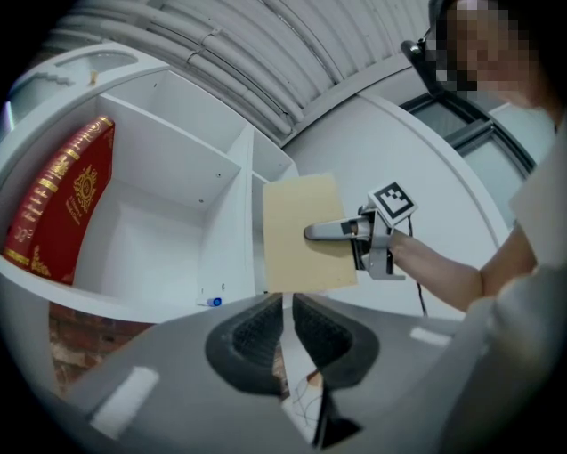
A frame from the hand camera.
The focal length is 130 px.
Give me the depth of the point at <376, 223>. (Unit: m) approx. 0.17 m
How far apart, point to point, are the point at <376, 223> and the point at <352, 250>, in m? approx. 0.06 m
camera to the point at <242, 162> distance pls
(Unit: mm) approx. 341 mm
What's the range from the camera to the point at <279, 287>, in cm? approx. 21 cm
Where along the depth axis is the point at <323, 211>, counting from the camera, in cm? approx. 23 cm
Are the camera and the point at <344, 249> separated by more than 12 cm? yes
